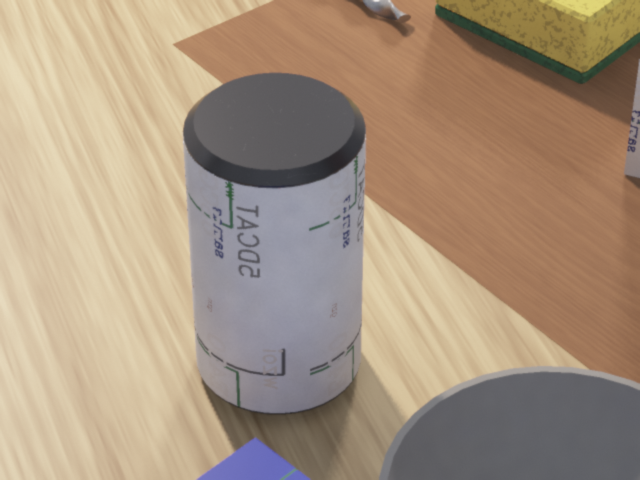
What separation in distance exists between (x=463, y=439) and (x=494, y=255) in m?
0.130

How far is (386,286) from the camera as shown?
2.536 feet

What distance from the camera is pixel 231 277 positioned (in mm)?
670

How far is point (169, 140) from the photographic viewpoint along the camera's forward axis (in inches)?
33.43

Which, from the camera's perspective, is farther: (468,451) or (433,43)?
(433,43)

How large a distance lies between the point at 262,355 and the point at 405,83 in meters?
0.234

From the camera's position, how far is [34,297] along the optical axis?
0.768 metres

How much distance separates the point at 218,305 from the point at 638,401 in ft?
0.522

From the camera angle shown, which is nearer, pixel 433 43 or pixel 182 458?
pixel 182 458

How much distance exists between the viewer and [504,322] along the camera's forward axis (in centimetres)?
75.6

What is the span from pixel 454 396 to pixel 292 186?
103 millimetres

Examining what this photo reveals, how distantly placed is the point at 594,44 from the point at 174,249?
9.06 inches

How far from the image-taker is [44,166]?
834 mm

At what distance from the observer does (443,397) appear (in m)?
0.671

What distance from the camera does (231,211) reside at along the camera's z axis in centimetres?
64.8

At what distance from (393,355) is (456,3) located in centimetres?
23.9

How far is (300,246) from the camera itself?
0.656m

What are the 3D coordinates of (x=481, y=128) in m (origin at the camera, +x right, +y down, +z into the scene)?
(0.075, -0.052, 0.856)

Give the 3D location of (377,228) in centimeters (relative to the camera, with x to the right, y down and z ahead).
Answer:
(2.5, -0.5, 80.2)

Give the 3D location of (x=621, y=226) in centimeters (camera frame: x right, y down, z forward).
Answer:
(13.2, -0.6, 80.2)

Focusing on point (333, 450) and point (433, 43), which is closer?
point (333, 450)
